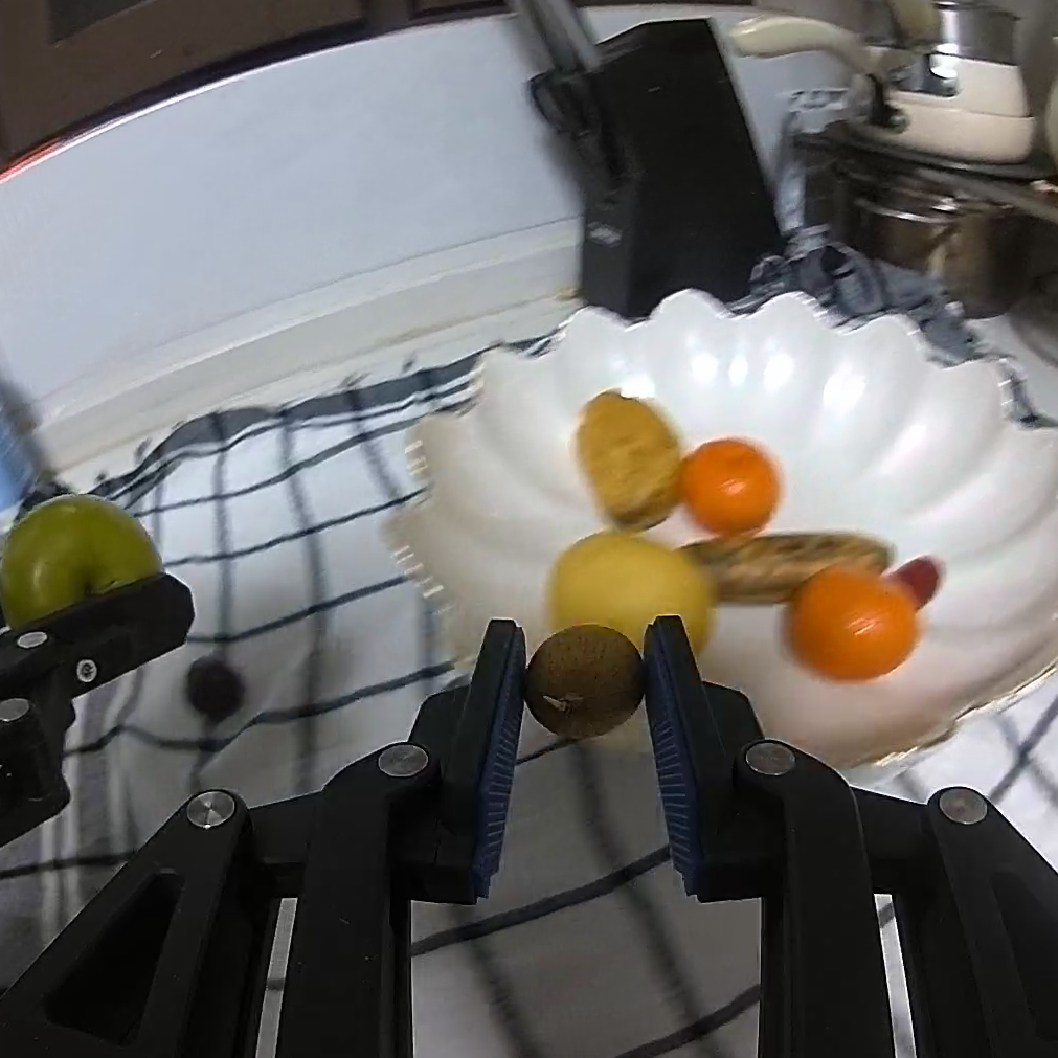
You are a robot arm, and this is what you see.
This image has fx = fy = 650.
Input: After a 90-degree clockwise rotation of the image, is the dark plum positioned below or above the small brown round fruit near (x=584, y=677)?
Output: above
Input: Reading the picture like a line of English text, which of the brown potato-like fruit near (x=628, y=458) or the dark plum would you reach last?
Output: the brown potato-like fruit
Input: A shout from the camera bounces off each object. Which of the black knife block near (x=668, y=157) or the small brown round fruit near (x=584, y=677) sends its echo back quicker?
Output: the small brown round fruit
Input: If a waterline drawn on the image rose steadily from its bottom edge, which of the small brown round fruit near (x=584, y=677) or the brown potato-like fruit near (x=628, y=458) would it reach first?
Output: the small brown round fruit
